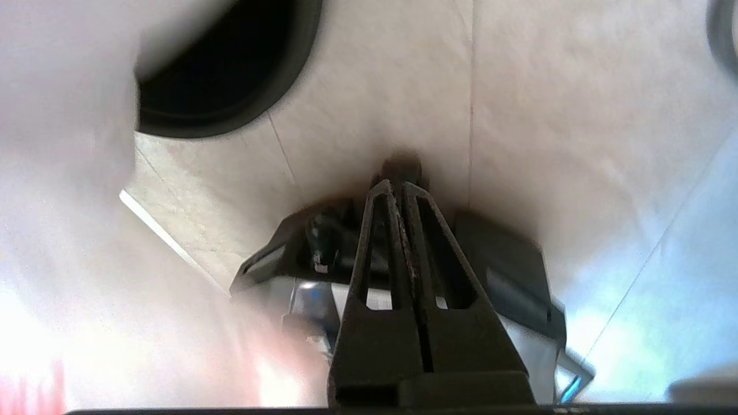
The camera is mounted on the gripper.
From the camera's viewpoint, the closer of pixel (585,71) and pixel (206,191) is pixel (585,71).
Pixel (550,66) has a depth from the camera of 412 mm.
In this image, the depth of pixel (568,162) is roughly 487 mm.
